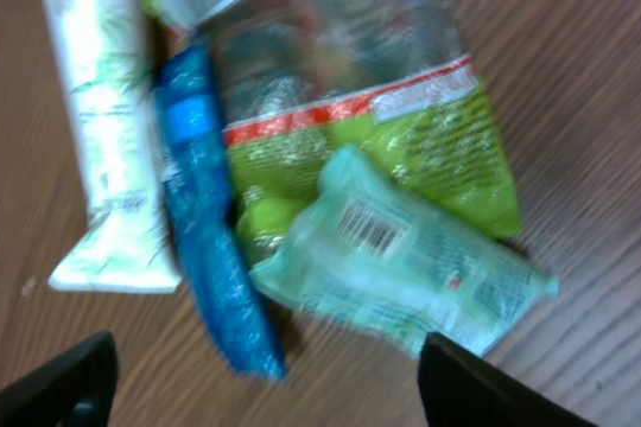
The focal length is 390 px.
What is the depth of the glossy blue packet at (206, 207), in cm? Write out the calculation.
Real size ≈ 17.3 cm
Edge pixels: (169, 62), (248, 373)
Apparent size = √((248 - 169)² + (373 - 62)²) = 321 px
Distance from the camera = focal length × real size / apparent size = 390 × 17.3 / 321 = 21.0 cm
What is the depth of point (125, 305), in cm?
27.3
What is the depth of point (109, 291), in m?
0.250
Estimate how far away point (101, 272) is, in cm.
23.4
